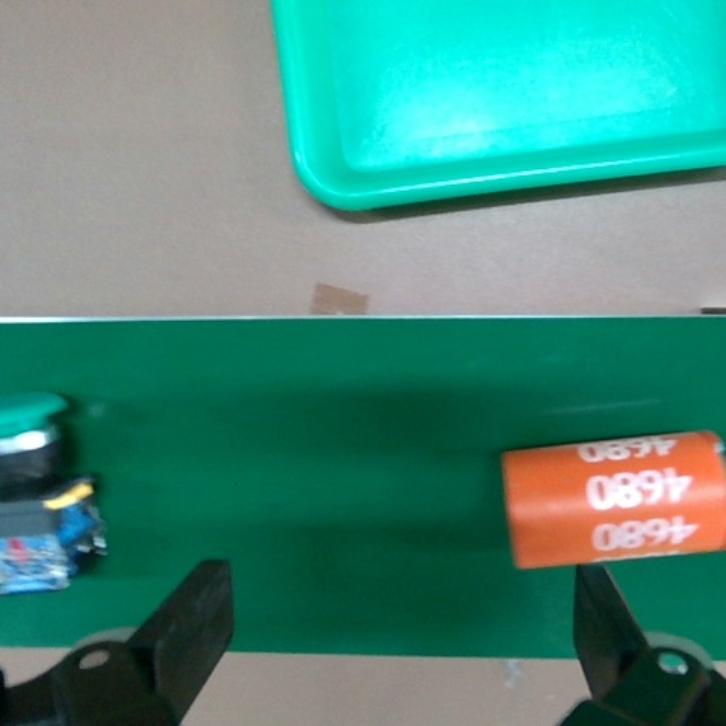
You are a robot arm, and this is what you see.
In the camera's view, should the gripper head left or right to get from the green-capped button @ (14, 415) to the orange cylinder @ (643, 495)? Answer: right
If I crop the image to keep only what lies left of the gripper, will the green-capped button @ (14, 415) still be in the crop? Answer: yes
